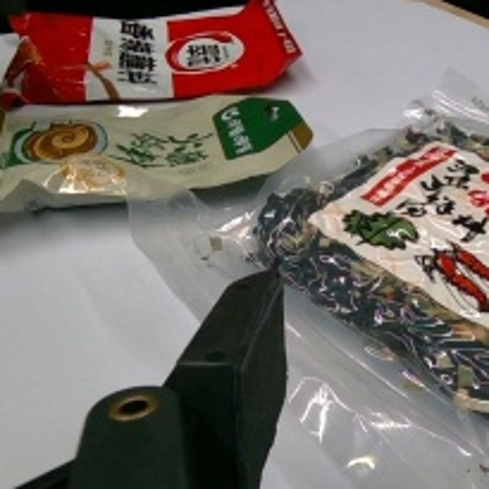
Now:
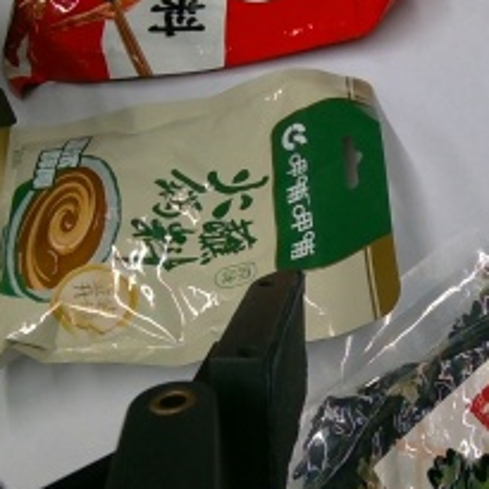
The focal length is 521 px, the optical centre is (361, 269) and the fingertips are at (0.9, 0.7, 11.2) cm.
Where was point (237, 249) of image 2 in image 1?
[194, 161]
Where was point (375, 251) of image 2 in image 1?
[296, 132]
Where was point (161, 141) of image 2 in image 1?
[130, 122]
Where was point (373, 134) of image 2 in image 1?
[283, 102]
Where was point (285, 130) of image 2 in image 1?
[222, 113]
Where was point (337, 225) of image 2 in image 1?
[265, 134]
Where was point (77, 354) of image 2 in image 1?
[76, 194]
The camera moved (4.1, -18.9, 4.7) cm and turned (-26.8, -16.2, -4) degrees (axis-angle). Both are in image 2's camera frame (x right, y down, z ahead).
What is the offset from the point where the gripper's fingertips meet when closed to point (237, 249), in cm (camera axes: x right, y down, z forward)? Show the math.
Same point in image 1: (194, 161)
Lens distortion: small
With the camera's turn undone = (194, 161) rotated by (26.8, 16.2, 4) degrees = (347, -141)
Shift in y = -141 - 249 = -390 px
Pixels from centre = -141 - 269 = -410 px
Depth = (focal length · move down - pixels from centre · move ahead) / shift = (521 · (-18.9) - (-410) · 4.7) / (-390) = (-9846.9 - (-1927)) / (-390) = -7919.9 / (-390) = 20.3 cm
Right of the camera = (x - centre x) · depth / focal length = (237 - 361) · 20.3 / 521 = -4.8 cm
Down from the camera = (y - centre y) · depth / focal length = (249 - 269) · 20.3 / 521 = -0.8 cm
From the fingertips = (right, down, depth) - fingertips = (-4.8, -0.8, 20.3) - (0.9, 0.7, 11.2) = (-5.7, -1.5, 9.1) cm
Is that point where the fingertips would close? no
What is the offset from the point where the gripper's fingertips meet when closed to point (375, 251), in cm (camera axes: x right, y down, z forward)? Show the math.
Same point in image 1: (296, 132)
Lens distortion: small
With the camera's turn undone = (296, 132) rotated by (26.8, 16.2, 4) degrees = (473, -197)
Shift in y = -197 - 251 = -448 px
Pixels from centre = -197 - 269 = -466 px
Depth = (focal length · move down - pixels from centre · move ahead) / shift = (521 · (-18.9) - (-466) · 4.7) / (-448) = (-9846.9 - (-2190.2)) / (-448) = -7656.7 / (-448) = 17.1 cm
Right of the camera = (x - centre x) · depth / focal length = (375 - 361) · 17.1 / 521 = 0.5 cm
Down from the camera = (y - centre y) · depth / focal length = (251 - 269) · 17.1 / 521 = -0.6 cm
From the fingertips = (right, down, depth) - fingertips = (0.5, -0.6, 17.1) - (0.9, 0.7, 11.2) = (-0.4, -1.3, 5.9) cm
Is that point where the fingertips would close? no
